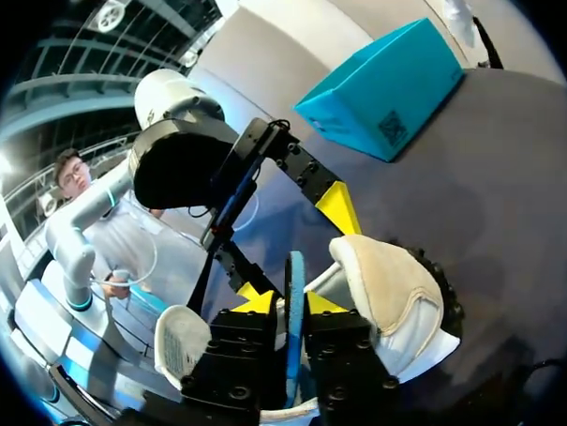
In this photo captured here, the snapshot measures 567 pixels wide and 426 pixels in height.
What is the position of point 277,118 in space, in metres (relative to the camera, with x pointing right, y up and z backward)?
(-0.057, 0.873, -1.685)

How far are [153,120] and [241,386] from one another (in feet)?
0.77

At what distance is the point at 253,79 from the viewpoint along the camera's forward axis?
1.42m

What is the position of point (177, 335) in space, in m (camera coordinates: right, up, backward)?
(-0.070, -0.079, -0.097)

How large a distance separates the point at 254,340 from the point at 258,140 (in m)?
0.12

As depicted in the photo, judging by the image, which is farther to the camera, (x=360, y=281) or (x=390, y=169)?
(x=390, y=169)

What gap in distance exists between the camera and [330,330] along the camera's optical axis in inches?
2.66

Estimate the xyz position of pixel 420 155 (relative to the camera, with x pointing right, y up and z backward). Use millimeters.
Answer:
(192, 84, -222)

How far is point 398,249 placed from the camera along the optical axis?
82 millimetres

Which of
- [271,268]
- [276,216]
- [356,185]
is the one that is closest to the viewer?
[356,185]

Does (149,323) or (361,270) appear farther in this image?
(149,323)

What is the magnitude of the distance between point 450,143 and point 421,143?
0.174ft

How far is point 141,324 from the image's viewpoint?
1453 millimetres

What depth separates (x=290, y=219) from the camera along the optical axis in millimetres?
440

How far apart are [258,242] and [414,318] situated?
466 millimetres

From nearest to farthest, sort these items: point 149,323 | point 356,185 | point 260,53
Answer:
point 356,185 → point 260,53 → point 149,323

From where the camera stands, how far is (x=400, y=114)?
0.767 ft

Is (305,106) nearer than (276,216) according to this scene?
Yes

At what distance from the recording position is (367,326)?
0.07 metres

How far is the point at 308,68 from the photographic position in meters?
1.25

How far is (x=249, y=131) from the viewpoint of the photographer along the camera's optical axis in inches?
5.28

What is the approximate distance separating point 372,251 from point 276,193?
56.4 centimetres
